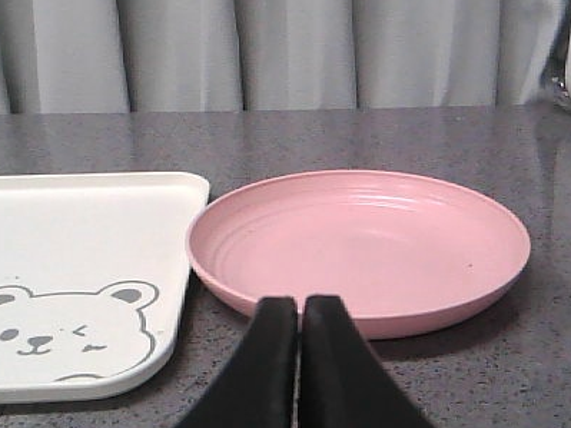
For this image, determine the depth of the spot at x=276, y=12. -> Approx. 77.7 cm
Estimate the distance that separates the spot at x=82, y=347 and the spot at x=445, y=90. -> Approx. 55.1 cm
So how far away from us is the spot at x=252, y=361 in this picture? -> Approx. 9.4 cm
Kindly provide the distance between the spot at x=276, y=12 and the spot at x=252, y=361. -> Approx. 72.5 cm
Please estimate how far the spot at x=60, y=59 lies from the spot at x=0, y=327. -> Approx. 46.8 cm
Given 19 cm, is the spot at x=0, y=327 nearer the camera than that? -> No
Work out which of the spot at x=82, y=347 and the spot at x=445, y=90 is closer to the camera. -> The spot at x=82, y=347
